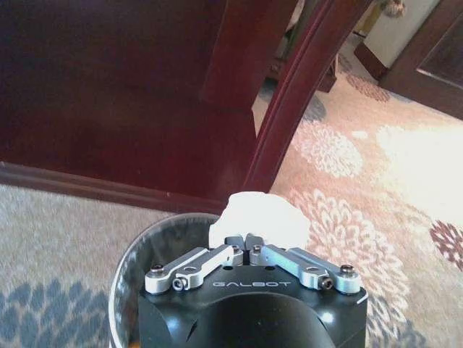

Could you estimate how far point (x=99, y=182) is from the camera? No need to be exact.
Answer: Roughly 23 inches.
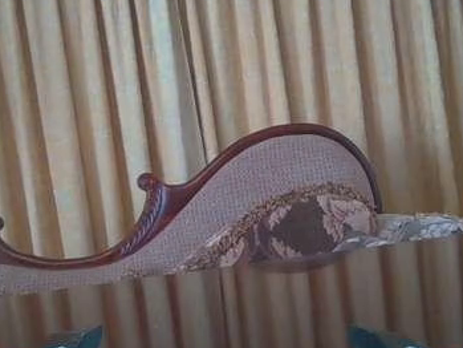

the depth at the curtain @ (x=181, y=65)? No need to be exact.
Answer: It's 91 inches away.
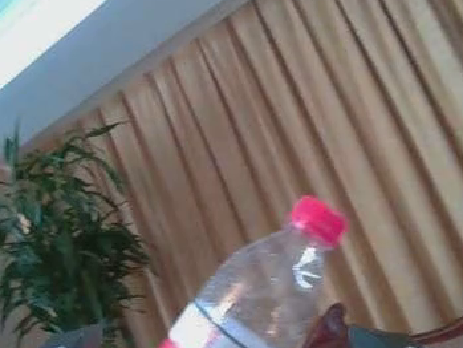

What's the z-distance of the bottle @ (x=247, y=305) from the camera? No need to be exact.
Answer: It's roughly 11 inches from the lens.
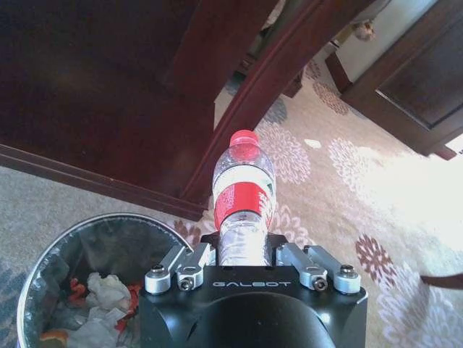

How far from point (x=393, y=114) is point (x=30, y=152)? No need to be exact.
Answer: My estimate is 80 inches.
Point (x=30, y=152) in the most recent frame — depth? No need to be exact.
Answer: The depth is 24 inches.
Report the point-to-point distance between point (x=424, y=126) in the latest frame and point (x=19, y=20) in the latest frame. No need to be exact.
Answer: Looks like 87 inches.
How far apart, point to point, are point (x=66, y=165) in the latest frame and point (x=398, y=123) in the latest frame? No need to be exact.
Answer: Roughly 80 inches.
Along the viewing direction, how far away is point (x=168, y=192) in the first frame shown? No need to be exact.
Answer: It's roughly 24 inches from the lens.
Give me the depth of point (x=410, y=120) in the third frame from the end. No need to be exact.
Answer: Depth: 97 inches.
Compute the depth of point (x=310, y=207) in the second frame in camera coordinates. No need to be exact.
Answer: 62 inches.
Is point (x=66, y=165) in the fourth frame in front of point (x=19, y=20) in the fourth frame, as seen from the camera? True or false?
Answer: true
